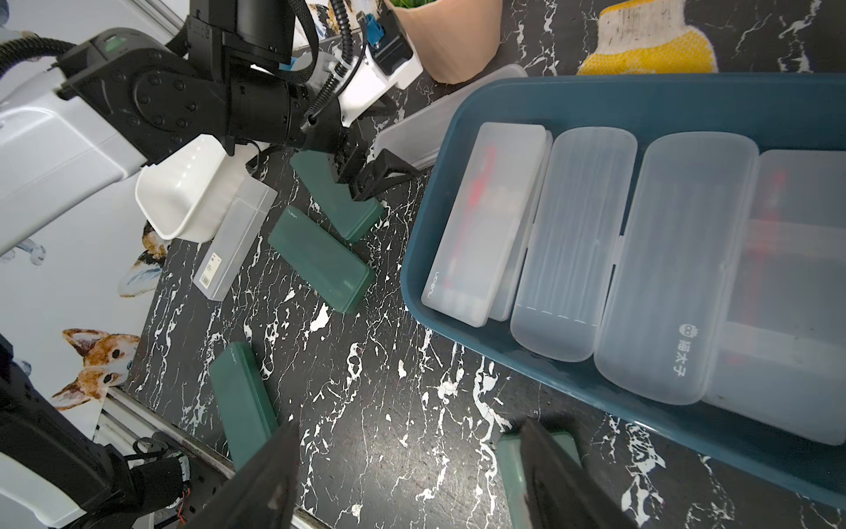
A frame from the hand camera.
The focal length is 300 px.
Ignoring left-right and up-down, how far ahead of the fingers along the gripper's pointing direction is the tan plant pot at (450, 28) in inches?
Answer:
13.9 inches
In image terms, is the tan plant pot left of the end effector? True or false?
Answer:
False
